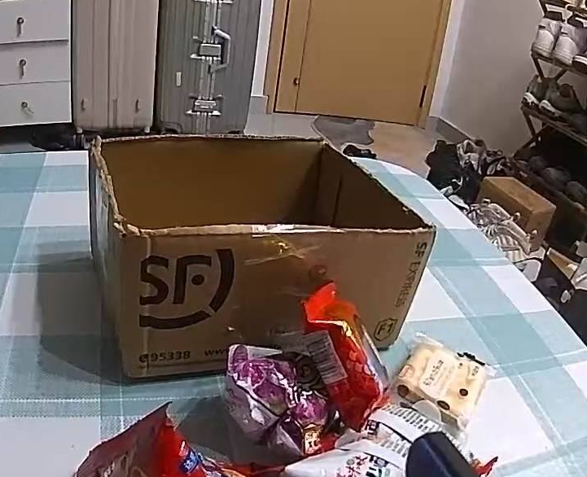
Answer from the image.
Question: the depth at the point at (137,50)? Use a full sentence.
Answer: In camera coordinates, the point at (137,50) has a depth of 187.7 cm.

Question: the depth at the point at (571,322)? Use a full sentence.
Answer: In camera coordinates, the point at (571,322) has a depth of 117.5 cm.

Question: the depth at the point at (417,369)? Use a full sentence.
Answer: In camera coordinates, the point at (417,369) has a depth of 37.8 cm.

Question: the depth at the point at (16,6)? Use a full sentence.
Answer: In camera coordinates, the point at (16,6) has a depth of 161.4 cm.

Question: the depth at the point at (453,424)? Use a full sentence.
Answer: In camera coordinates, the point at (453,424) has a depth of 33.9 cm.

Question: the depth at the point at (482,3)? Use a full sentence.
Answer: In camera coordinates, the point at (482,3) has a depth of 267.7 cm.

